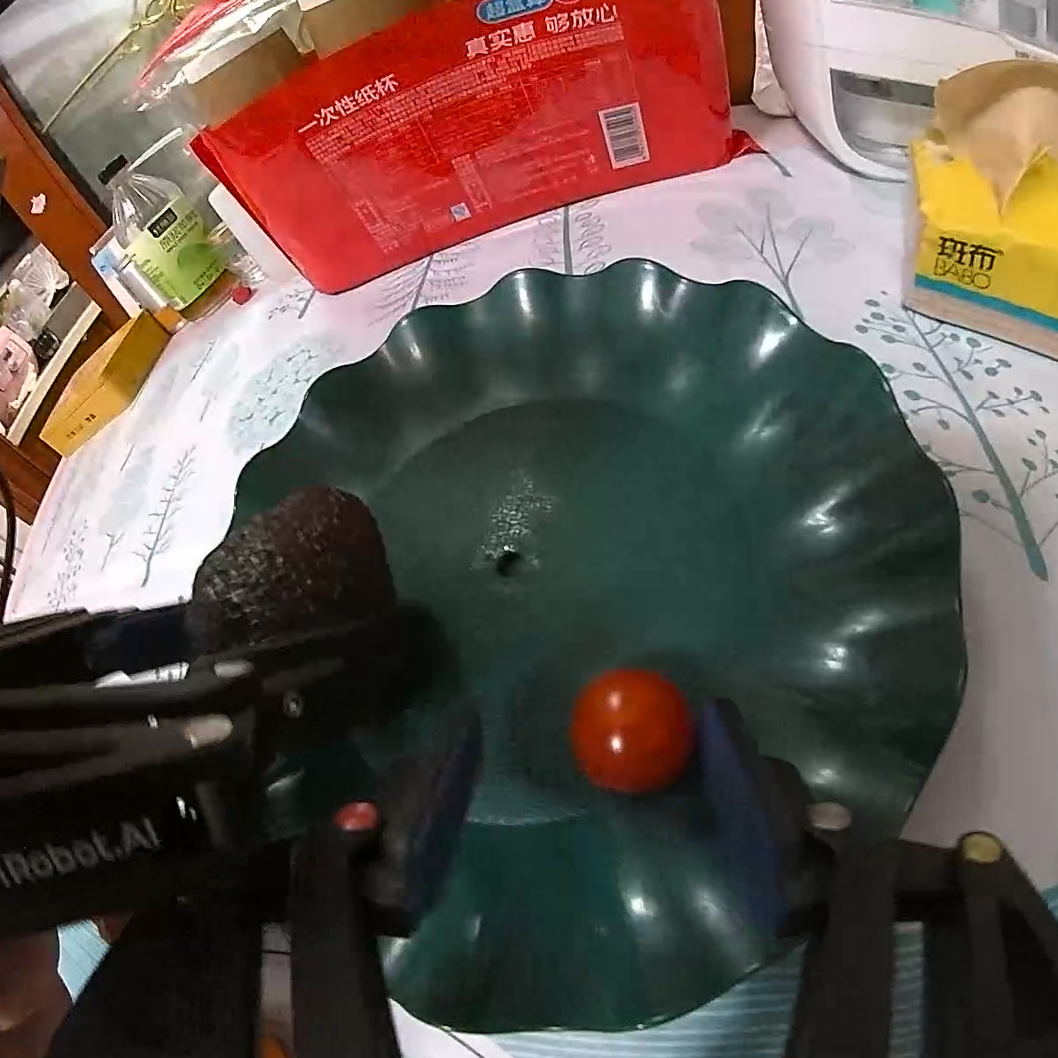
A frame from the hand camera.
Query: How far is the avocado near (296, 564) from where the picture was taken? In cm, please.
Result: The camera is 13.3 centimetres from the avocado near (296, 564).
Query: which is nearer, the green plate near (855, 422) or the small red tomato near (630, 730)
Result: The small red tomato, it seems.
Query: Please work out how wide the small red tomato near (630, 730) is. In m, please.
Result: My estimate is 0.027 metres.
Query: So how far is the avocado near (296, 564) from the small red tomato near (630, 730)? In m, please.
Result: The distance is about 0.099 metres.
